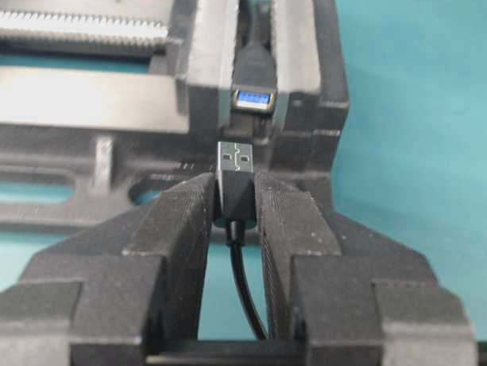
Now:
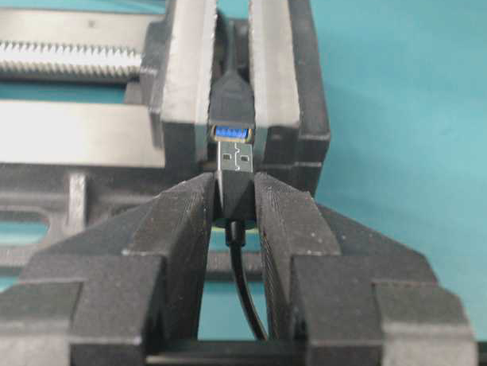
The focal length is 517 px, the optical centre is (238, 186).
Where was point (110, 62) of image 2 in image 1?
[137, 33]
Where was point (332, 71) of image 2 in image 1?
[351, 51]
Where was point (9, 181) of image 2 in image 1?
[38, 143]
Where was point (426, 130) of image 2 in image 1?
[443, 109]
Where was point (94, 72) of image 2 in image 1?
[121, 42]
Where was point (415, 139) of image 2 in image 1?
[432, 117]
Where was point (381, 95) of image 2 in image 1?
[399, 75]
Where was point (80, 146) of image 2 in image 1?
[107, 112]
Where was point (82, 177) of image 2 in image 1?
[108, 141]
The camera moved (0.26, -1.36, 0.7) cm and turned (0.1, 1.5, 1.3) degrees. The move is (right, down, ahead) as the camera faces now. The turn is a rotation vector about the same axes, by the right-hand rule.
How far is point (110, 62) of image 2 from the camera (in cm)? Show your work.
In image 1: (137, 33)
Lens distortion: small
With the camera's turn undone = (137, 33) rotated by (-0.1, -1.5, -1.3) degrees = (119, 36)
Parallax in y = 36 − 62 = -26 px
Pixels from centre = 36 − 186 = -150 px
Depth = (focal length × move down − pixels from centre × move ahead) ÷ parallax = (517 × (-1.36) − (-150) × 0.7) ÷ (-26) = (-703.12 − (-105)) ÷ (-26) = -598.12 ÷ (-26) = 23.0 cm
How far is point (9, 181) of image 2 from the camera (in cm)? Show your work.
In image 1: (38, 143)
Lens distortion: small
With the camera's turn undone = (38, 143) rotated by (-0.1, -1.5, -1.3) degrees = (21, 148)
Parallax in y = 148 − 181 = -33 px
Pixels from centre = 148 − 186 = -38 px
Depth = (focal length × move down − pixels from centre × move ahead) ÷ parallax = (517 × (-1.36) − (-38) × 0.7) ÷ (-33) = (-703.12 − (-26.6)) ÷ (-33) = -676.52 ÷ (-33) = 20.5 cm
